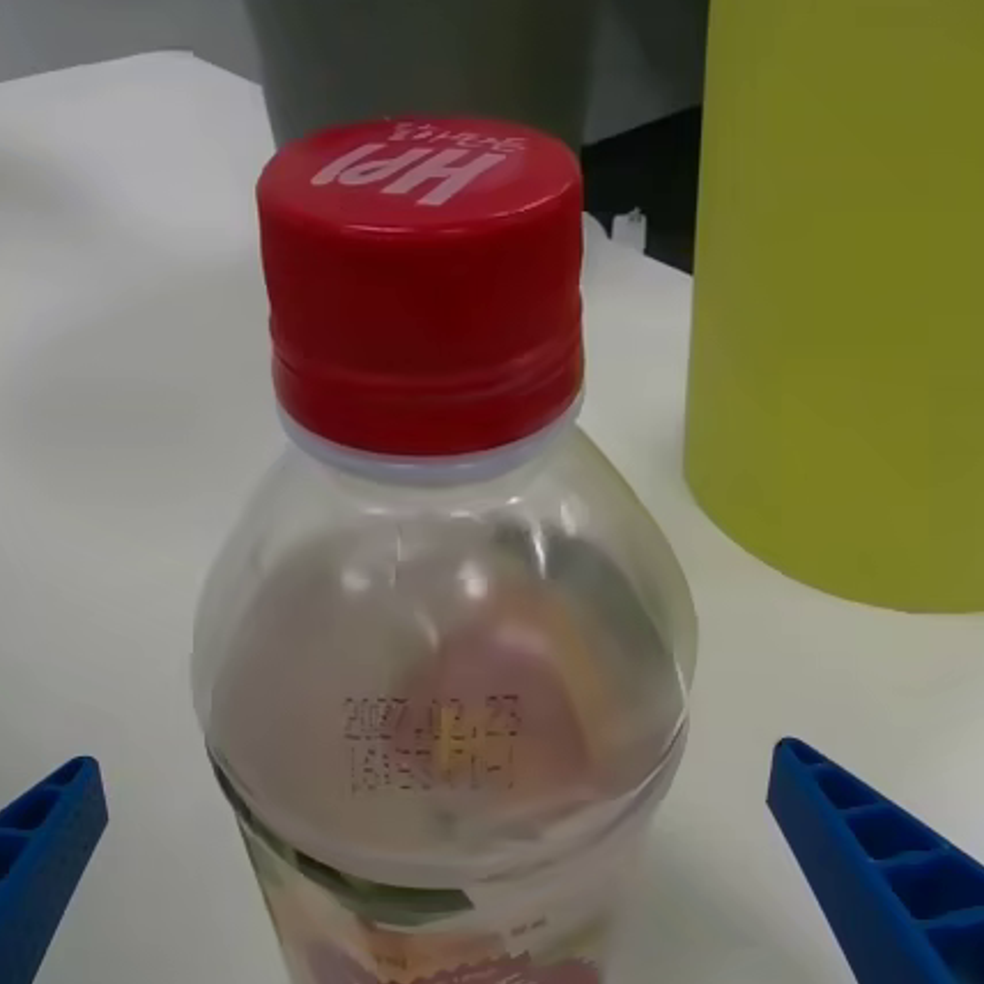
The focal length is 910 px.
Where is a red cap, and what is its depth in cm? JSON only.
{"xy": [424, 279], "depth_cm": 7.6}
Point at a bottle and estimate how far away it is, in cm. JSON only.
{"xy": [442, 693], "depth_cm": 9.7}
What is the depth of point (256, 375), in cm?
46.5
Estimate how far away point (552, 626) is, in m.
0.100
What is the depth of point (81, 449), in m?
0.417
